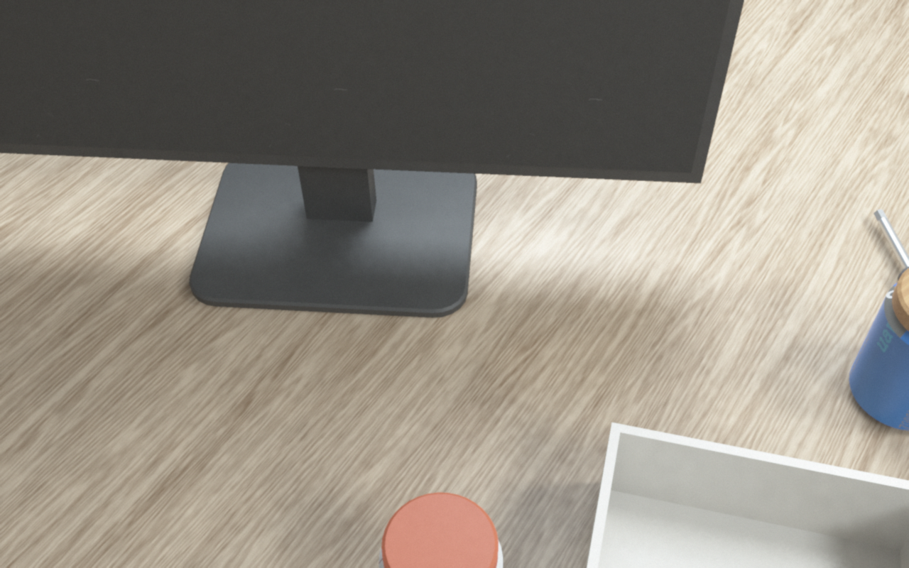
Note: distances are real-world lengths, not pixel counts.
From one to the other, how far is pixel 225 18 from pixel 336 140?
0.407 ft

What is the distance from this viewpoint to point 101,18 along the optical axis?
0.70 meters

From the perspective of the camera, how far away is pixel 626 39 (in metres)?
0.68

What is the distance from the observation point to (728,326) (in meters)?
0.78

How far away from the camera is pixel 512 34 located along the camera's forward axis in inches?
26.82

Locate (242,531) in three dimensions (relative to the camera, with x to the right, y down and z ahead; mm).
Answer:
(-140, 163, 678)

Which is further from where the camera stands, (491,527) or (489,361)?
(489,361)

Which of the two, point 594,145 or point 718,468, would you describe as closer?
point 718,468

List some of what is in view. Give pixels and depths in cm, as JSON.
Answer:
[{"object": "monitor", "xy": [362, 118], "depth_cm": 74.7}]

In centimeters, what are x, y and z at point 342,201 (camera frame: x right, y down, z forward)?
(-9.0, -6.6, 82.9)

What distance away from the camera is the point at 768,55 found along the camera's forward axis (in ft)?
3.27

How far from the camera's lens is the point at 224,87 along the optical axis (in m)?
0.73

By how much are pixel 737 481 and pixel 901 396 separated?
0.457ft

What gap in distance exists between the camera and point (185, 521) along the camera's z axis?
683 millimetres

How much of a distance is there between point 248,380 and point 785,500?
38.2 centimetres

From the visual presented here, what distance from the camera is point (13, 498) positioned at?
2.282 ft

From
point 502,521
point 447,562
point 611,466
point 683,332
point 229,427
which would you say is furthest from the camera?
point 683,332

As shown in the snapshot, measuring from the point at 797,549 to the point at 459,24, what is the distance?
15.97 inches
